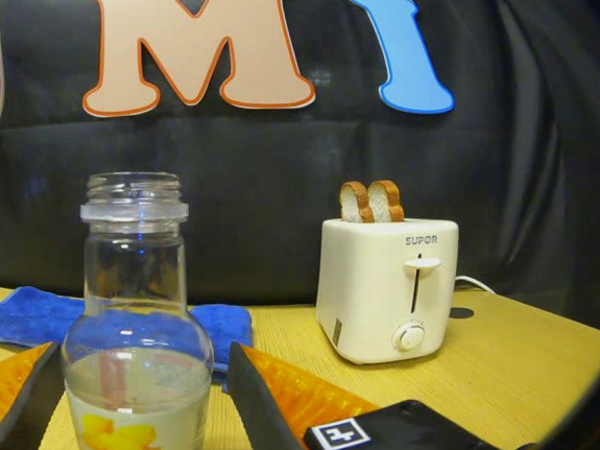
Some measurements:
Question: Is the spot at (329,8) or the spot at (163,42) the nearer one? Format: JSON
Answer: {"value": "spot at (163,42)"}

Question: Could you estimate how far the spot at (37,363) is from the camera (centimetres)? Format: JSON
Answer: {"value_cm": 9.2}

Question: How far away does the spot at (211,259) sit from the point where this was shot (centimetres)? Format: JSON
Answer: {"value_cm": 53.6}

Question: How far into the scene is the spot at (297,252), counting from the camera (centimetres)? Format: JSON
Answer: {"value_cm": 56.4}

